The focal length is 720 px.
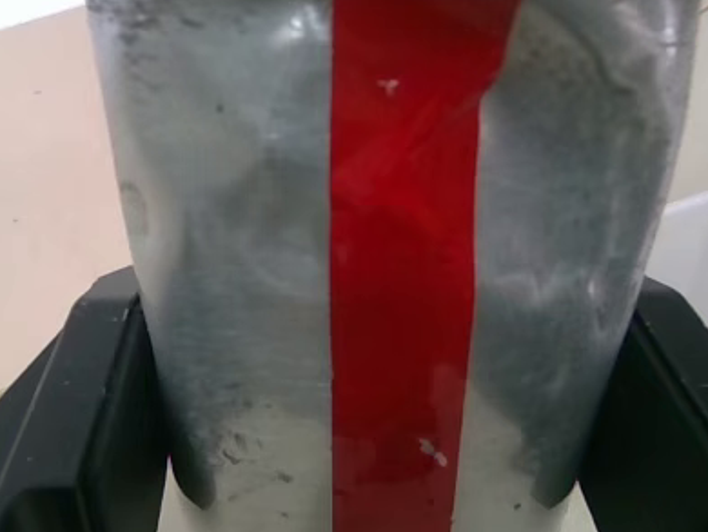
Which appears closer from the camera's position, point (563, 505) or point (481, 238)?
point (481, 238)

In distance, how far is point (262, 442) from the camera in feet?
0.226

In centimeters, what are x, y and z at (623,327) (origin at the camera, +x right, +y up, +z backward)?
(2.6, -0.6, -7.2)

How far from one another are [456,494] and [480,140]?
3.6 cm

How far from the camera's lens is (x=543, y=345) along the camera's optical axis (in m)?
0.065

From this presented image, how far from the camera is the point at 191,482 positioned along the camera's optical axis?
78mm

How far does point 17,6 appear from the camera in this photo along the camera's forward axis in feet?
1.984

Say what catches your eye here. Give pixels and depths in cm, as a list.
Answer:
- jar (400, 269): 5.9 cm

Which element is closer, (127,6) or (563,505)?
(127,6)

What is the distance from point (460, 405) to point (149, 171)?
3.5cm

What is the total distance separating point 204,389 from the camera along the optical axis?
6.8 cm

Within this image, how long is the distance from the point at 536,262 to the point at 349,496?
0.096 ft

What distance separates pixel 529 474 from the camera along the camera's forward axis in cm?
7.6

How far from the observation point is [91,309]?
0.075m

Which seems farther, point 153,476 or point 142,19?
point 153,476

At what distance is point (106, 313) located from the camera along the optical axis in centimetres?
7.5

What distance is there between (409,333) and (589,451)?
3.5 cm

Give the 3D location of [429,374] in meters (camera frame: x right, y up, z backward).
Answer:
(0.006, -0.010, -0.064)
